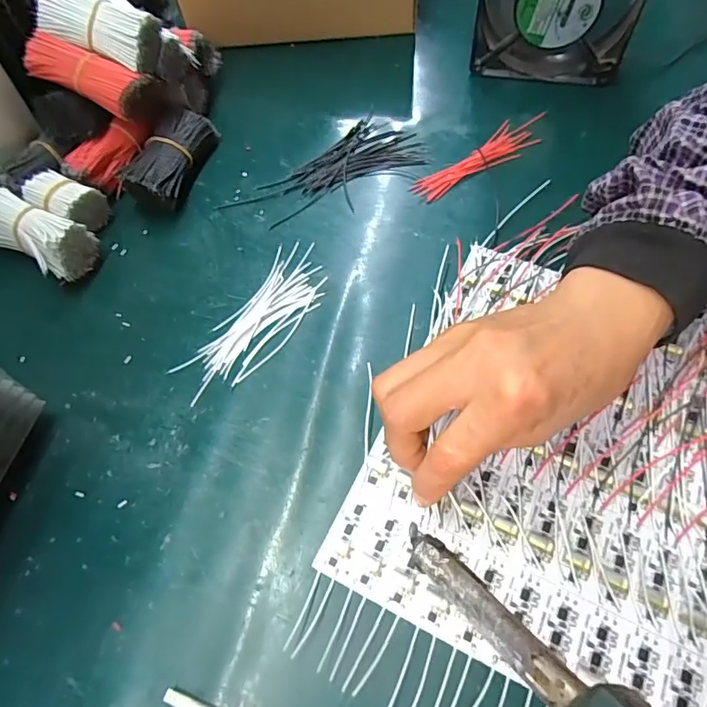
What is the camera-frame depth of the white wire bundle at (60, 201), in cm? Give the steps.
Edges: (25, 181), (110, 219)
Physical size across the line of sight ≈ 6.9 cm
Size in pixels = √((110 - 25)² + (219 - 181)²) = 93 px
Focal length ≈ 500 px
Distance from the camera = focal length · physical size / size in pixels = 500 · 6.9 / 93 = 37.1 cm
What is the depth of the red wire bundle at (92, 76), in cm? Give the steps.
Edges: (25, 51), (156, 108)
Physical size across the line of sight ≈ 10.4 cm
Size in pixels = √((156 - 25)² + (108 - 51)²) = 143 px
Distance from the camera = focal length · physical size / size in pixels = 500 · 10.4 / 143 = 36.4 cm
